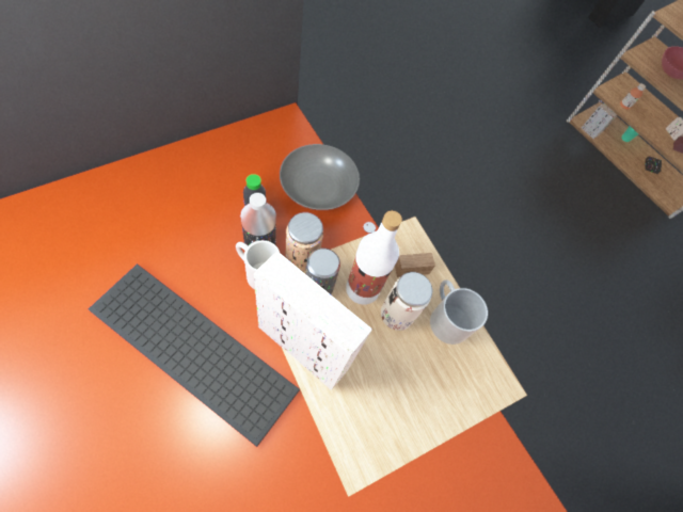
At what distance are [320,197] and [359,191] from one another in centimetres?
111.1

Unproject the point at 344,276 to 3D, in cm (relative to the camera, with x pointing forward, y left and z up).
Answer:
(105.6, -0.6, -4.6)

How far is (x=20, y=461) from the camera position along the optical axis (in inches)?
32.37

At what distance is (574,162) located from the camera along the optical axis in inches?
97.76

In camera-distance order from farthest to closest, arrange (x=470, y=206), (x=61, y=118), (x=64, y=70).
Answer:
(x=470, y=206)
(x=61, y=118)
(x=64, y=70)

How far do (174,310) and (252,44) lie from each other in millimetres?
604

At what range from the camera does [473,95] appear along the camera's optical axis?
2612 mm

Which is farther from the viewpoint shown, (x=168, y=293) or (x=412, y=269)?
(x=412, y=269)

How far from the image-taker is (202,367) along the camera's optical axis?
915 mm

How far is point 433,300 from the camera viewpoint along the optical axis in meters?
1.058

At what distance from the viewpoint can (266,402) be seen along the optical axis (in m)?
0.900

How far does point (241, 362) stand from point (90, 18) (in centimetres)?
67.7

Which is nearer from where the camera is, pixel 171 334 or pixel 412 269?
pixel 171 334

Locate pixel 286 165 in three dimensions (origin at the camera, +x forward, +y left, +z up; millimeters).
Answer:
(1133, 132, 216)

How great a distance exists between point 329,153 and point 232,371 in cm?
57.0

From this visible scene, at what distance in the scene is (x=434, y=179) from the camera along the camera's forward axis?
2.317 meters

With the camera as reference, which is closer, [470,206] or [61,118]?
[61,118]

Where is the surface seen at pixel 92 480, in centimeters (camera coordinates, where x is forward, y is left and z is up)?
(82.3, 43.4, -39.1)

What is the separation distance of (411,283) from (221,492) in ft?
1.670

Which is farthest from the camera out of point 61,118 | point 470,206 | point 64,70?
point 470,206

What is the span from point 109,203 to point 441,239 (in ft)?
4.839

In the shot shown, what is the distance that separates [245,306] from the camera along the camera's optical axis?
998 millimetres

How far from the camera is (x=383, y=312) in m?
0.996
